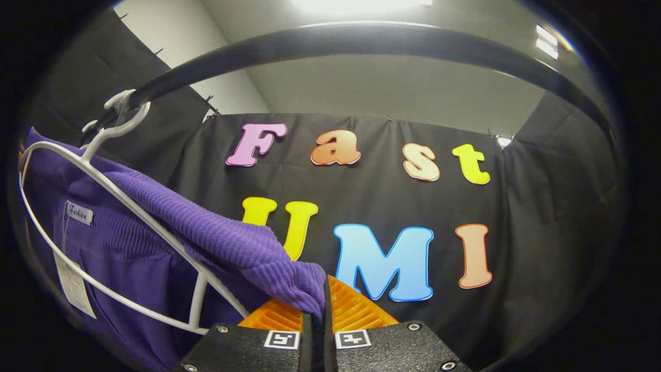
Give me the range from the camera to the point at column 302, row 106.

105.7 inches

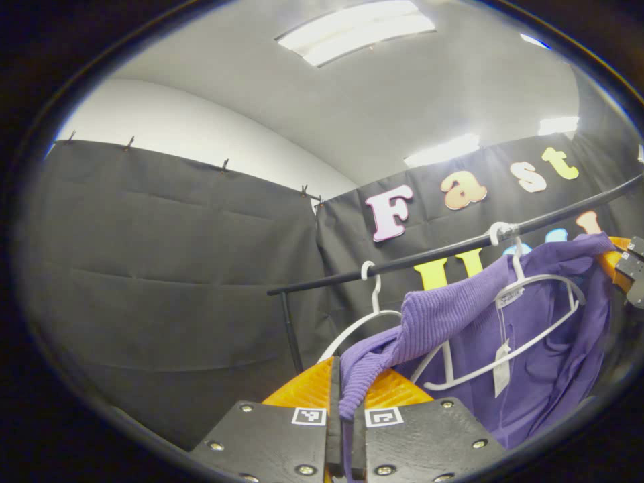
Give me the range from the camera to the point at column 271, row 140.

72.4 inches

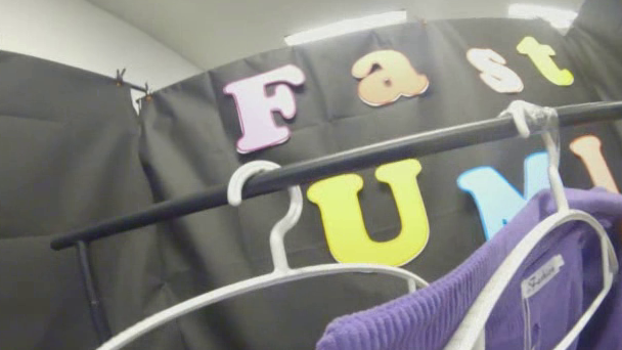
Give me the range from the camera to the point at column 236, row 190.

8.6 inches

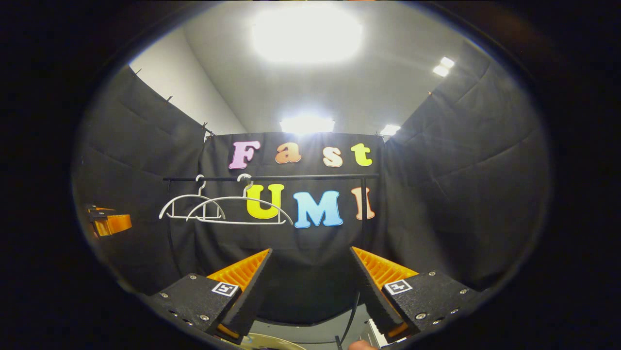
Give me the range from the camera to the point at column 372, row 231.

42.4 inches

